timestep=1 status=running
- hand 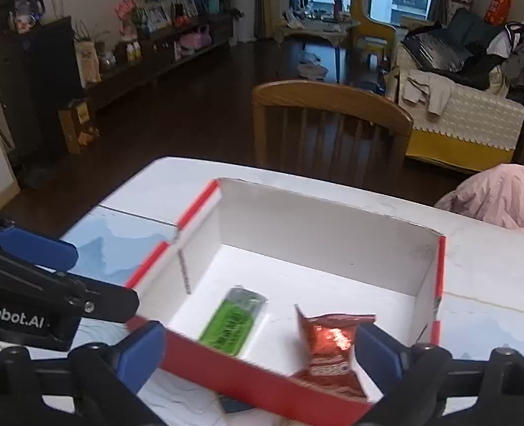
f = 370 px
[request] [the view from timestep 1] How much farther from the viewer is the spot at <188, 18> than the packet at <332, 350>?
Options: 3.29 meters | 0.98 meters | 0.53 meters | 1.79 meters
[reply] 3.29 meters
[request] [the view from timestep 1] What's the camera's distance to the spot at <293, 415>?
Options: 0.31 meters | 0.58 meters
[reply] 0.31 meters
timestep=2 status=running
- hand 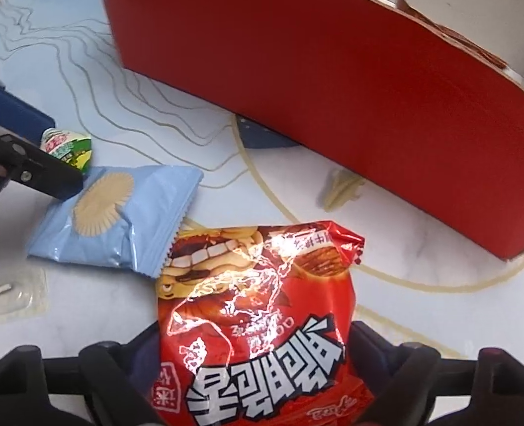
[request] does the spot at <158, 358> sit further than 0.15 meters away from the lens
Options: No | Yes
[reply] No
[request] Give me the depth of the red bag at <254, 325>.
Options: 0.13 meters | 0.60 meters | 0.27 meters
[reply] 0.13 meters
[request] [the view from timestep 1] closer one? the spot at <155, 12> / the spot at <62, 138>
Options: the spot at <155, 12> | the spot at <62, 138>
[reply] the spot at <62, 138>
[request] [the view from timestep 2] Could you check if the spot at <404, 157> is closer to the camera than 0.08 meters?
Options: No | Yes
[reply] No
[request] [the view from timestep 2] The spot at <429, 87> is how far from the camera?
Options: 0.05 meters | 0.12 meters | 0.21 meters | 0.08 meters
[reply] 0.12 meters
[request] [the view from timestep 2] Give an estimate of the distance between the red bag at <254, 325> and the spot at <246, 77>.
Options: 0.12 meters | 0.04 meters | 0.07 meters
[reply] 0.12 meters
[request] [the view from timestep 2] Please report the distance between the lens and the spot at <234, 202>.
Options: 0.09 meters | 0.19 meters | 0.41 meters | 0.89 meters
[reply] 0.19 meters
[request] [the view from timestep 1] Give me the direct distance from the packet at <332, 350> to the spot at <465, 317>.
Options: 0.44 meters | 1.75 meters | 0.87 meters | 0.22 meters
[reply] 0.22 meters
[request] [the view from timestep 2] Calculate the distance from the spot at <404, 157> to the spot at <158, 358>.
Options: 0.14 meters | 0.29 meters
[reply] 0.14 meters
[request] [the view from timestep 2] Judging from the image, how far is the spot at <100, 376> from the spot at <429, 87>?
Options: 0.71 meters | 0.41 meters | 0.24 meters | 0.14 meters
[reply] 0.14 meters
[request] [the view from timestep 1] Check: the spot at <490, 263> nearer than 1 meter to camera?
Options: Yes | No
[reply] Yes
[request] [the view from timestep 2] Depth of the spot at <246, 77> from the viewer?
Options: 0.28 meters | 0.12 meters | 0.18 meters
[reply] 0.18 meters
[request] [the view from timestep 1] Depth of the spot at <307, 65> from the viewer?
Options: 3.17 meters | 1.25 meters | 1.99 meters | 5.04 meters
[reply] 3.17 meters
